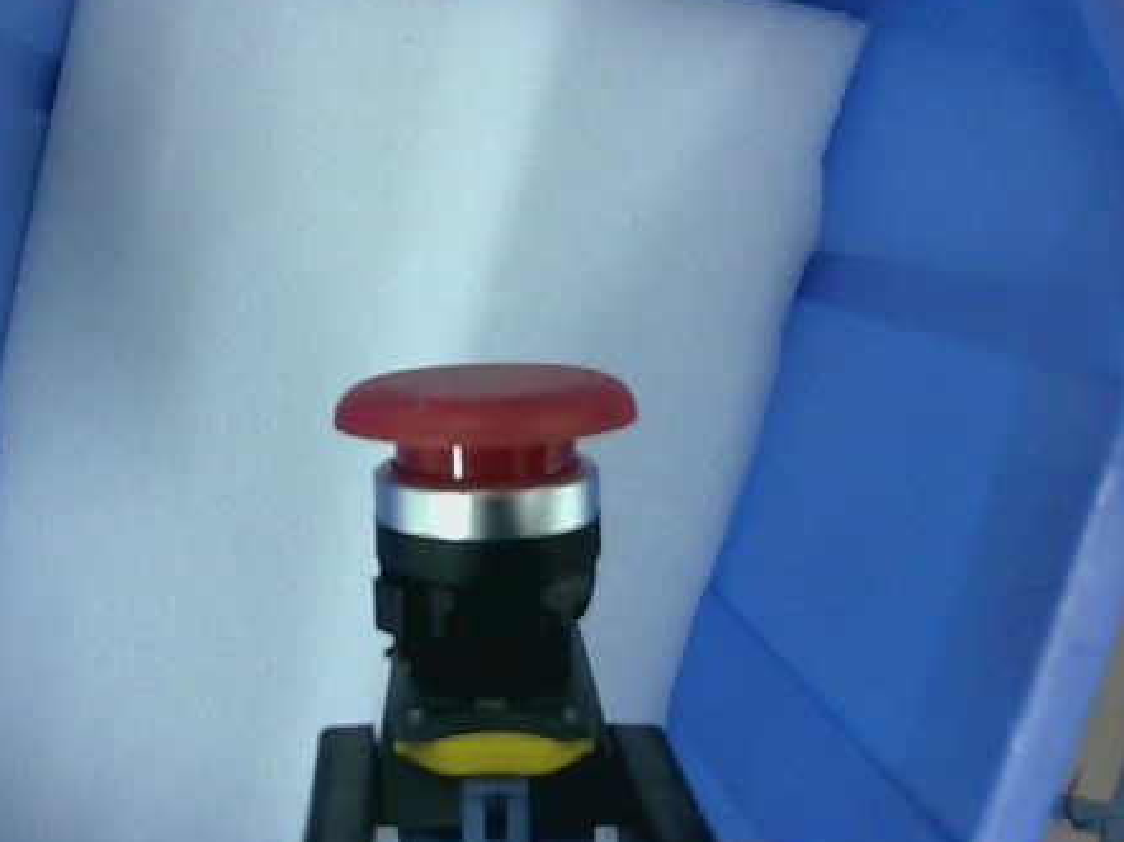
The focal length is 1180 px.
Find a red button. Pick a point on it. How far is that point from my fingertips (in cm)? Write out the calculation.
Where the fingertips would meet: pixel (490, 797), depth: about 16.0 cm
Red button: pixel (468, 424), depth: about 15.5 cm
Ahead = object depth - fingertip depth = 15.5 - 16.0 = -0.5 cm
Right of the fingertips: about -0.3 cm
Down from the fingertips: about -5.1 cm
Distance = sqrt(ahead^2 + right^2 + down^2) = sqrt((-0.5)^2 + (-0.3)^2 + (-5.1)^2) = 5.1 cm
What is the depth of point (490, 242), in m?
0.27
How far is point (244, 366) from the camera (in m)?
0.27
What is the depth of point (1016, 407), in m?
0.20
